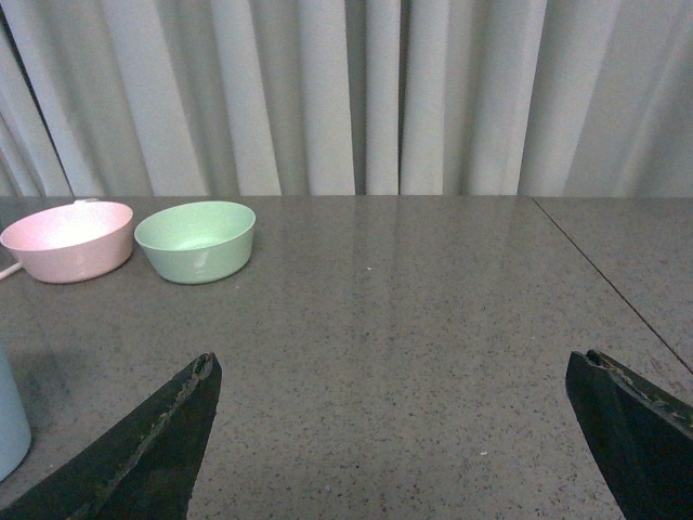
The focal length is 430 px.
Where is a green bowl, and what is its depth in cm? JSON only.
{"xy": [206, 233], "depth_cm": 49.3}
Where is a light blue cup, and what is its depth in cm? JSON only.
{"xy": [13, 408], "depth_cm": 24.4}
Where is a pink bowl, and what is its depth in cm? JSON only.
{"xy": [73, 257], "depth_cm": 40.6}
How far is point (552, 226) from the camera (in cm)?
52.9
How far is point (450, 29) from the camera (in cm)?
52.6
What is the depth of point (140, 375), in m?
0.317
